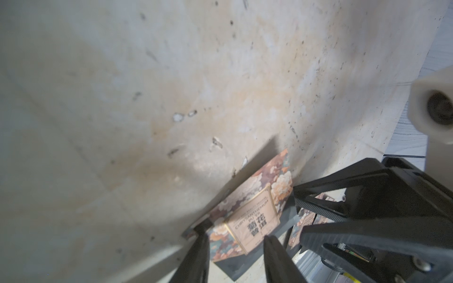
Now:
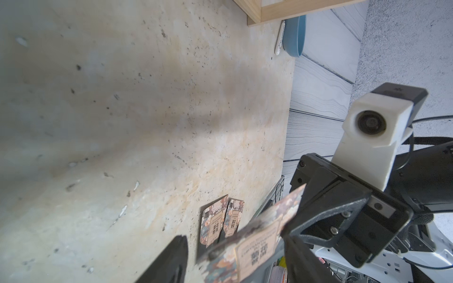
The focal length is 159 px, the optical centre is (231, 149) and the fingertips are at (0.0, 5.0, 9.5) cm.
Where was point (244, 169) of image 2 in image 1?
[348, 159]
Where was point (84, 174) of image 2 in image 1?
[190, 136]
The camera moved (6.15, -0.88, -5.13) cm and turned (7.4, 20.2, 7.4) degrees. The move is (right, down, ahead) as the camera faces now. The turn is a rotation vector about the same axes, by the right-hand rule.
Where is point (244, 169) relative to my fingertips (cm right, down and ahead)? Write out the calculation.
Same point in image 1: (348, 159)
Lens distortion: small
With the camera's turn undone = (348, 159) rotated by (-7.4, -20.2, -7.4) degrees = (279, 167)
Parallax in x = 279 - 244 = 35 px
Pixels from centre = 279 - 231 = 48 px
Depth = (focal length × move right - pixels from centre × move ahead) / parallax = (159 × 6.15 - 48 × (-5.13)) / 35 = (977.85 - (-246.24)) / 35 = 1224.09 / 35 = 35.0 cm
Right of the camera ≈ 2.7 cm
Down from the camera ≈ 4.1 cm
Offset = (right, down, depth) - fingertips = (2.7, 4.1, 35.0) - (0.0, 5.0, 9.5) = (2.7, -0.9, 25.5) cm
Between the fingers? no
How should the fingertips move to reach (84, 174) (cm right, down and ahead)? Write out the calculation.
Same point in image 1: (190, 136)
Lens distortion: small
With the camera's turn undone = (190, 136) rotated by (-7.4, -20.2, -7.4) degrees = (121, 167)
Parallax in x = 121 - 84 = 37 px
Pixels from centre = 121 - 231 = -110 px
Depth = (focal length × move right - pixels from centre × move ahead) / parallax = (159 × 6.15 - (-110) × (-5.13)) / 37 = (977.85 - 564.3) / 37 = 413.55 / 37 = 11.2 cm
Right of the camera ≈ -10.4 cm
Down from the camera ≈ 1.6 cm
Offset = (right, down, depth) - fingertips = (-10.4, 1.6, 11.2) - (0.0, 5.0, 9.5) = (-10.4, -3.4, 1.7) cm
Between the fingers? no
